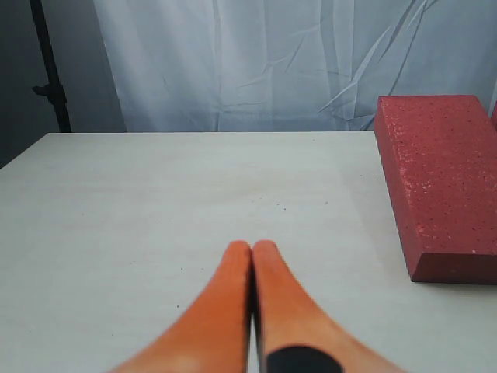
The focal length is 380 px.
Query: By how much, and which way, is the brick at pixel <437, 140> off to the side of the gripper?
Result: 21.3 centimetres right, approximately.
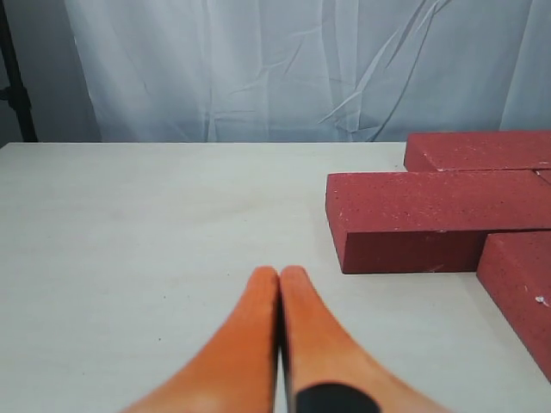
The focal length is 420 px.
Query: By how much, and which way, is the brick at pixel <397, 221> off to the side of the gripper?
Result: 11.5 centimetres right, approximately.
